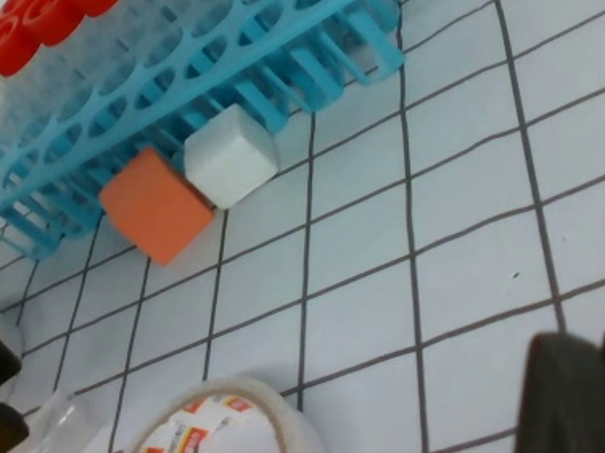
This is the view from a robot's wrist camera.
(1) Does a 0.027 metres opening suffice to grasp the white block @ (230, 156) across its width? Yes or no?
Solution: No.
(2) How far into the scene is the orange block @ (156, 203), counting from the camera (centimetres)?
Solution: Approx. 43.2 centimetres.
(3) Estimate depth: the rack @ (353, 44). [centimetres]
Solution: Approx. 44.1 centimetres.
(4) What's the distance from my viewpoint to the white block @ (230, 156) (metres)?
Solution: Approx. 0.425 metres.
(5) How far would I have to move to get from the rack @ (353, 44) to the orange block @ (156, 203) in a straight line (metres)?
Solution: Approx. 0.115 metres.
